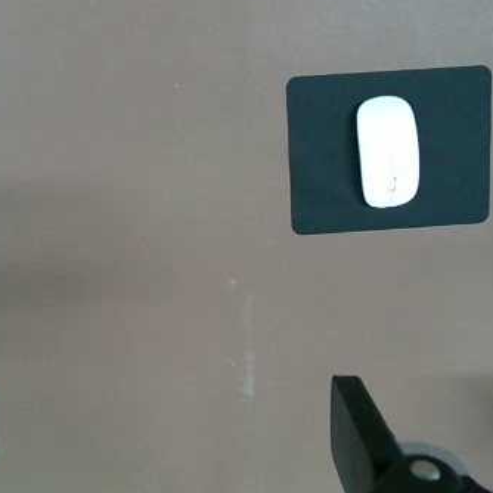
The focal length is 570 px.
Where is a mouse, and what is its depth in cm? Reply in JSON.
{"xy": [387, 151], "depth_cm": 56.4}
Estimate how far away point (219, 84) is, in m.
0.57
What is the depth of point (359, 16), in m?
0.56
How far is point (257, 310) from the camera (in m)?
0.60
